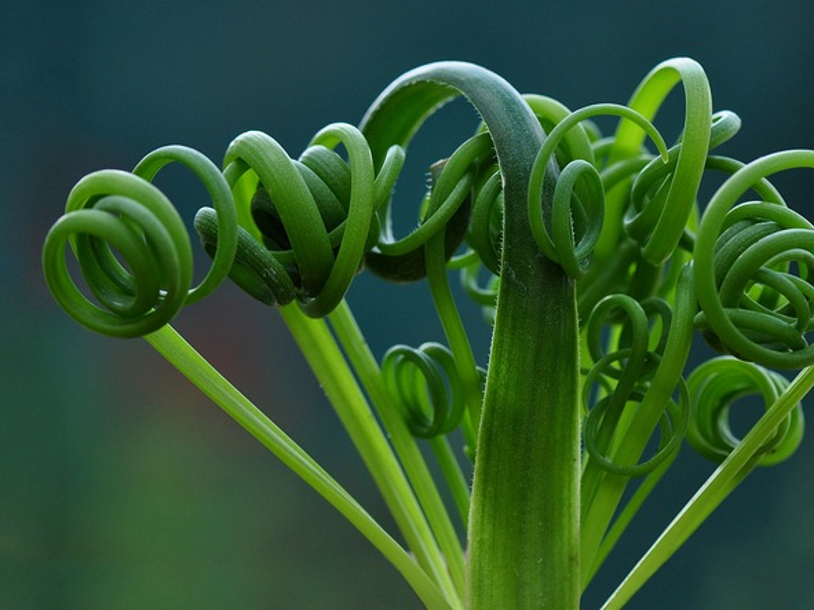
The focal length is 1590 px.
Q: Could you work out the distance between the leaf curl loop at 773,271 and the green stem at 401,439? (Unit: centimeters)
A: 5.2 centimeters
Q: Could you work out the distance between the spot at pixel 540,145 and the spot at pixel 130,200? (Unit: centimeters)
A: 4.5 centimeters
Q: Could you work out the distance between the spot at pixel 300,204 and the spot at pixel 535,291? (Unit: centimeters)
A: 2.7 centimeters
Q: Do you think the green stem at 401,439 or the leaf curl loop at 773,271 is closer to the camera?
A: the leaf curl loop
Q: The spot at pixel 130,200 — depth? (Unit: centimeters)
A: 15.0 centimeters
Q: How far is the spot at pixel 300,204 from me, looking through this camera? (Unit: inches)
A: 6.5 inches
